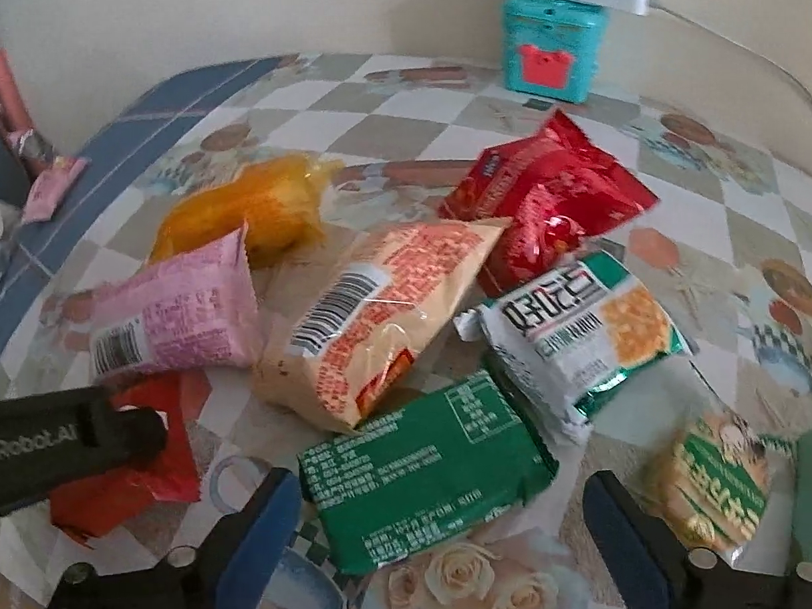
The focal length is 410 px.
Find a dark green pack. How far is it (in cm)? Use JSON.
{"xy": [424, 483], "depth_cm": 11.5}
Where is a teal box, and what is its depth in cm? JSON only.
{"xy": [552, 45], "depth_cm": 23.5}
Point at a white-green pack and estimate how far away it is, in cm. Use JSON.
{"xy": [577, 328], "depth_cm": 13.7}
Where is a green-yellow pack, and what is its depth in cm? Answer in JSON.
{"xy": [718, 476], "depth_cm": 11.2}
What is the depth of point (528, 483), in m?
0.12
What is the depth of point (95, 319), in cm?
14.0
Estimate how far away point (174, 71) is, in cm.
43.1
